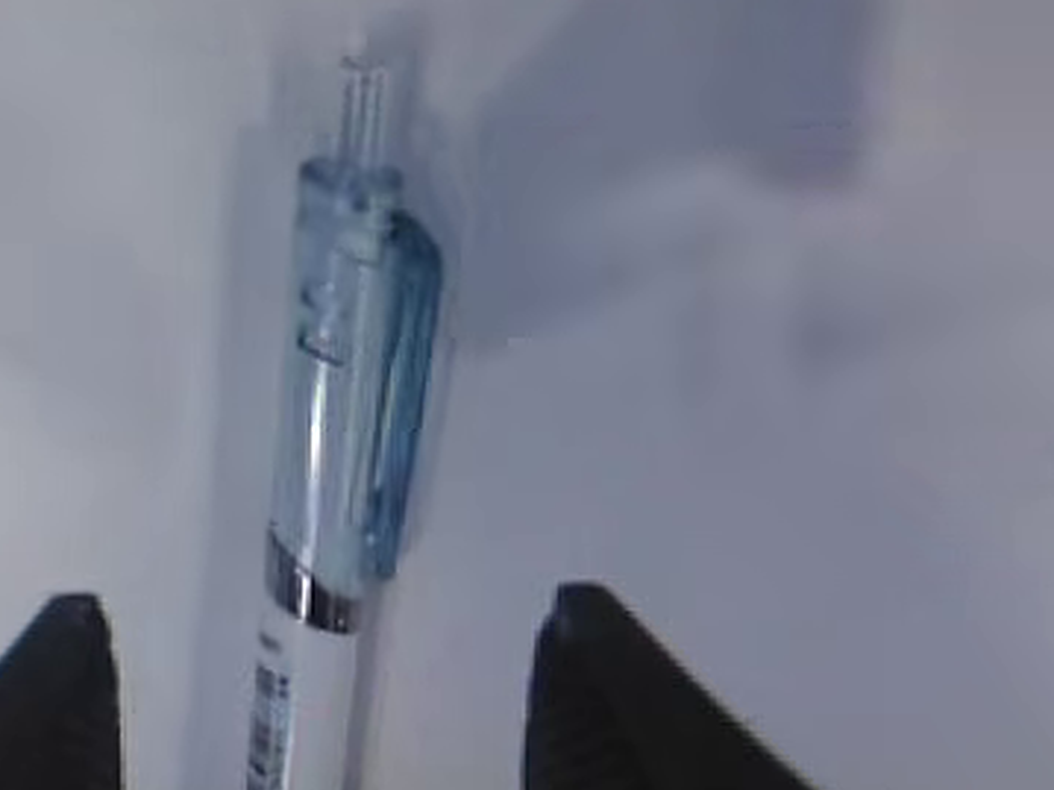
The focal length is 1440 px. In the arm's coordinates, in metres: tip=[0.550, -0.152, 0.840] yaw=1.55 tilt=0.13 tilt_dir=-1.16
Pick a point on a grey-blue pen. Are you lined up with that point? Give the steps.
Grey-blue pen: at (368, 265)
Spot straight below the gripper: (345, 400)
Gap right in the picture ≈ 0.002 m
Gap up in the picture ≈ 0.015 m
Picture right, in the arm's axes = (cos(yaw), sin(yaw)) = (cos(1.55), sin(1.55)) = (0.021, 1.000)
Picture up, in the arm's axes = (-sin(yaw), cos(yaw)) = (-1.000, 0.021)
Move = gap right × picture right + gap up × picture up = 0.002 × (0.021, 1.000) + 0.015 × (-1.000, 0.021) = (-0.015, 0.002) m
Target = tip + move = (0.550, -0.152) + (-0.015, 0.002) = (0.535, -0.150) m
Length of the move = √((-0.015)² + 0.002²) = 0.015 m
Lined up (within 0.02 m)? 0.015 < 0.02, so yes
